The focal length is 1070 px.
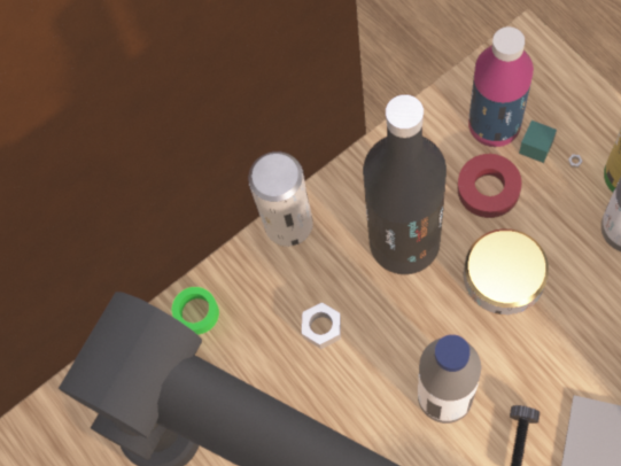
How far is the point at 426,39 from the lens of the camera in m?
2.297

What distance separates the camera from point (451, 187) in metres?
1.167

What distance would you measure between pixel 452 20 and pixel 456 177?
1.215 meters

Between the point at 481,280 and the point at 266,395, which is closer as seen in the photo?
the point at 266,395

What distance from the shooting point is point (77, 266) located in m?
1.771

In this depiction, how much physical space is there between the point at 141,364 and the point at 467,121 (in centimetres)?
66.5

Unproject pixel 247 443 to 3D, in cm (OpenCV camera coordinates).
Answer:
(-3.7, 12.5, 63.7)

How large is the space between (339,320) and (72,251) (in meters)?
0.746

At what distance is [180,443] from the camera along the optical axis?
3.464 feet

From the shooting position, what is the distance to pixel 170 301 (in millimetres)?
1147

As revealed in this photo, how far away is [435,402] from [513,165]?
29.3 cm

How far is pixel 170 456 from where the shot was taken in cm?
105.2

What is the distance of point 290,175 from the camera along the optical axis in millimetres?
1040

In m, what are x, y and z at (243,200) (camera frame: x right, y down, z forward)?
(-0.125, -0.061, 2.015)

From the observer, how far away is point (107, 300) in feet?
6.383

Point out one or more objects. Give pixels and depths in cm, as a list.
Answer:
- can (281, 197): 103.5 cm
- block (537, 141): 114.6 cm
